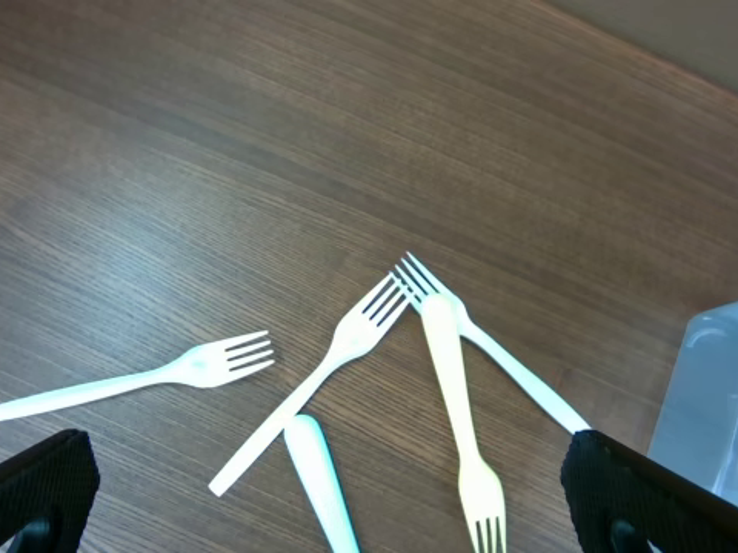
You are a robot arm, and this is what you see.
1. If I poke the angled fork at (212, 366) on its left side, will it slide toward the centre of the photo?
Yes
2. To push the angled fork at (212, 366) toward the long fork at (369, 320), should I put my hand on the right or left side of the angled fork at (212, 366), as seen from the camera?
Left
